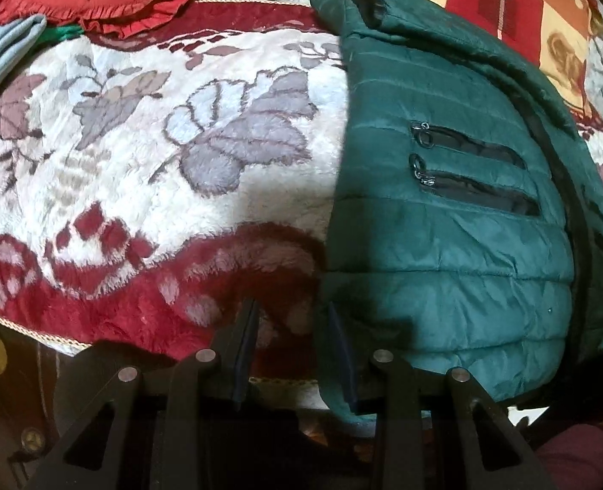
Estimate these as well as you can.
Which one is more distant from the lens: the surface at (446, 193) or the floral blanket at pixel (125, 188)?
a. the floral blanket at pixel (125, 188)
b. the surface at (446, 193)
a
Distance of the surface at (409, 325) from the lens?
a. 0.110m
b. 0.027m
c. 0.043m
d. 0.068m
a
When you look at this photo, can you tell me which of the two, the surface at (100, 66) or the surface at (269, 293), is positioned farther away from the camera that took it?
a. the surface at (100, 66)
b. the surface at (269, 293)
a
I need the actual distance from the floral blanket at pixel (125, 188) to the surface at (193, 356), not the on-screen one.
a. 0.069m
b. 0.140m
b
Tell me the distance from the viewpoint to the surface at (105, 329).
a. 0.129m
b. 0.283m
c. 0.059m
a
Which of the surface at (193, 356) and the surface at (310, 212) is at the greater distance from the camera?
a. the surface at (193, 356)
b. the surface at (310, 212)
b
